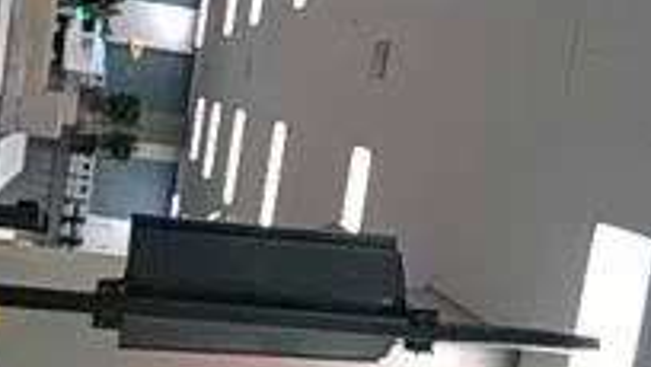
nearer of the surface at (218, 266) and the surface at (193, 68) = The surface at (218, 266).
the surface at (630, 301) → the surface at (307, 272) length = 3.7 feet.
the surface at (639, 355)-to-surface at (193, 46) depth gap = 22.0 feet.
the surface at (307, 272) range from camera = 5.6 feet.
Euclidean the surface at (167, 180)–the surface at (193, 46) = 5.9 feet.
